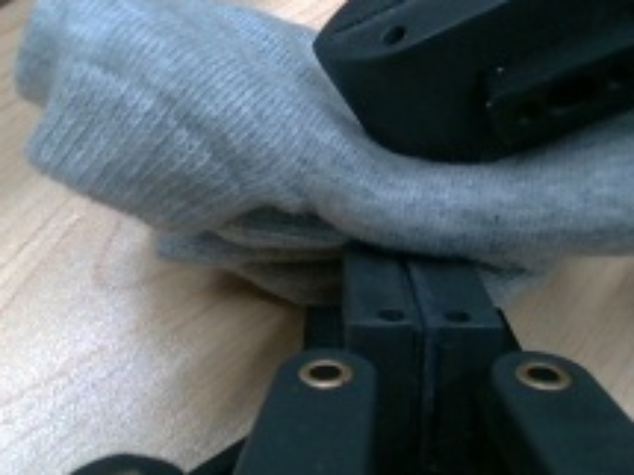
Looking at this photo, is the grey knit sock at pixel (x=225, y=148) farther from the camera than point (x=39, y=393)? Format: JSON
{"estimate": false}

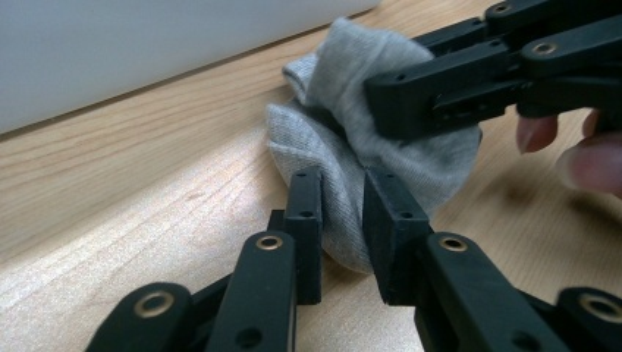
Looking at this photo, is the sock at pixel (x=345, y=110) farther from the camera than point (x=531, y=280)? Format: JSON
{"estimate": false}

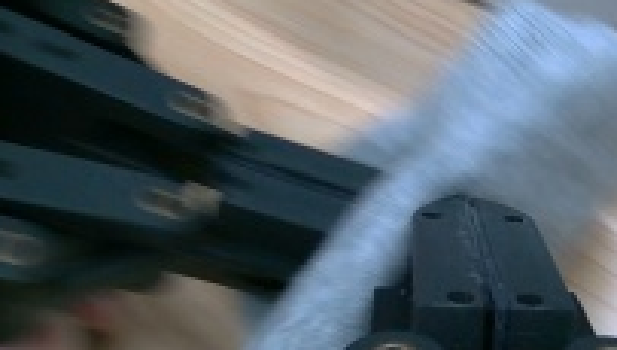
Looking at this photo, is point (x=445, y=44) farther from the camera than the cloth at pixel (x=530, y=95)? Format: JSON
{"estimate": true}

